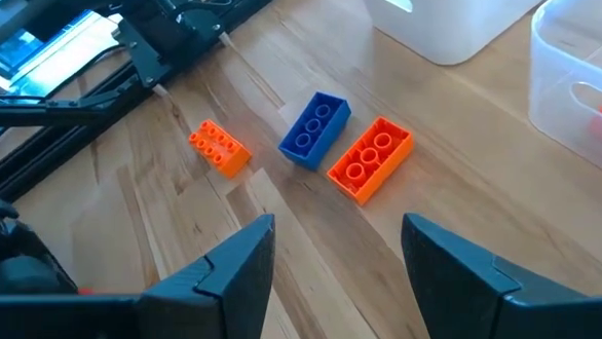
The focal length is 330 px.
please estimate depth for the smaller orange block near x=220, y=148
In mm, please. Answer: 320 mm, roughly.
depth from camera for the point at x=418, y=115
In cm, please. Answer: 27.8 cm from the camera.
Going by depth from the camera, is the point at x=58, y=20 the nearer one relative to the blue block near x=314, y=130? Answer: No.
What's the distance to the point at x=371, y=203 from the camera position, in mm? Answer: The point at x=371, y=203 sits about 257 mm away.
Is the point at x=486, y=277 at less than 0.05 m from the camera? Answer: No.
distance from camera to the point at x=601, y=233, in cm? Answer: That's 19.1 cm.
